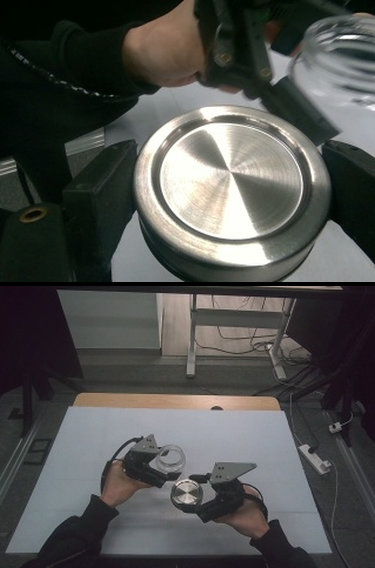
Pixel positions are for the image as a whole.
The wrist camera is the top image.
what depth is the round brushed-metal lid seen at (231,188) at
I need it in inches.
~3.1 inches
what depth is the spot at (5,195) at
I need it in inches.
~53.9 inches
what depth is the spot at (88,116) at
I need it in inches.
~10.9 inches
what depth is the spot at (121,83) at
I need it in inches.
~9.5 inches
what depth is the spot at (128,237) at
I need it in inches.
~9.6 inches
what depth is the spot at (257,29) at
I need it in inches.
~5.4 inches
